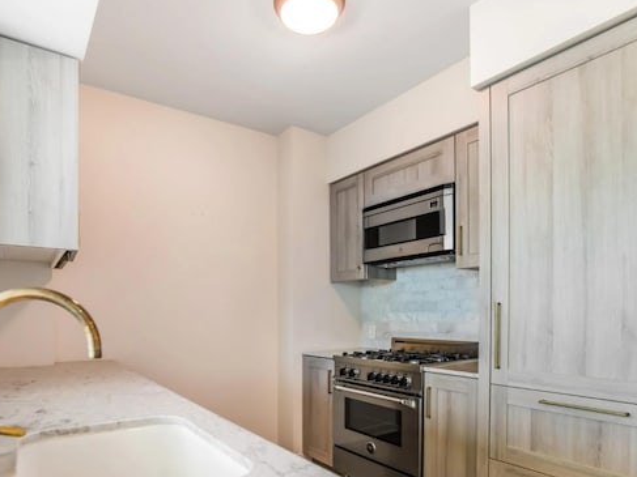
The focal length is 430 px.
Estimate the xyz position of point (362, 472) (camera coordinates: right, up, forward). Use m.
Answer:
(0.26, -1.40, 2.55)

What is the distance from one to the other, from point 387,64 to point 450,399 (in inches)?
72.5

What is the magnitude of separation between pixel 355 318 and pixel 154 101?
7.25ft

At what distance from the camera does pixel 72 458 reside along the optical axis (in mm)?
1017

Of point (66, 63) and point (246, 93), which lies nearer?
point (66, 63)

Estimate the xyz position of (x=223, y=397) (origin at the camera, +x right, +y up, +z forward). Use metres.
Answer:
(-0.69, -1.15, 3.03)

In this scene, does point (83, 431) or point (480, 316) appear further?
point (480, 316)

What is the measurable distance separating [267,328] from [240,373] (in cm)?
39

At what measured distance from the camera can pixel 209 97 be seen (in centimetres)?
287

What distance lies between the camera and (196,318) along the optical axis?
9.77 ft

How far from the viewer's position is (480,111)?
2.11 metres

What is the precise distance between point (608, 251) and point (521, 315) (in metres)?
0.41

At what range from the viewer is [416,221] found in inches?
110

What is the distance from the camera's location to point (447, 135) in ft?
8.54

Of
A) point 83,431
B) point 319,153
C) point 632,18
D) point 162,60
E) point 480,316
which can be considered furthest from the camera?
point 319,153

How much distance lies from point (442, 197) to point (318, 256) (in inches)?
44.3

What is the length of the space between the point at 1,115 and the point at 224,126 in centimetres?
177

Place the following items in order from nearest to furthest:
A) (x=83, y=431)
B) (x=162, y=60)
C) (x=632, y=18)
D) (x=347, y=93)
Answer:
1. (x=83, y=431)
2. (x=632, y=18)
3. (x=162, y=60)
4. (x=347, y=93)

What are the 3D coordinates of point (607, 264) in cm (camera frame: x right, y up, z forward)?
(104, -10, 162)

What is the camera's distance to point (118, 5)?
196 centimetres

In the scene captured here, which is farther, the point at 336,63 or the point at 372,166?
the point at 372,166

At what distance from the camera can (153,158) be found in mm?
2907

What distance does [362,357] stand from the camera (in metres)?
2.74
